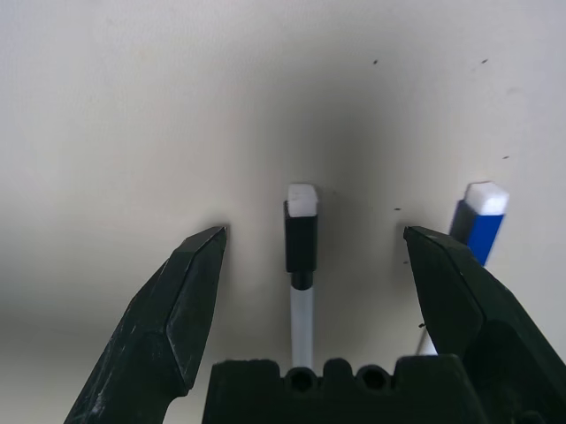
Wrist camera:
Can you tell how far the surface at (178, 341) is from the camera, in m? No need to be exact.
That's 0.08 m.
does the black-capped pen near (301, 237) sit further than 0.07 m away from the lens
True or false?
true
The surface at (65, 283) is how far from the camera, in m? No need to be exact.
The camera is 0.14 m from the surface at (65, 283).
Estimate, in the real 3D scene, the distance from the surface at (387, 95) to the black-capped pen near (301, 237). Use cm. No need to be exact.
My estimate is 6 cm.
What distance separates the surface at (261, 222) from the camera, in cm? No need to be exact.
It's about 13 cm away.
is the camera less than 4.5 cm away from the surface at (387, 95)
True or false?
false
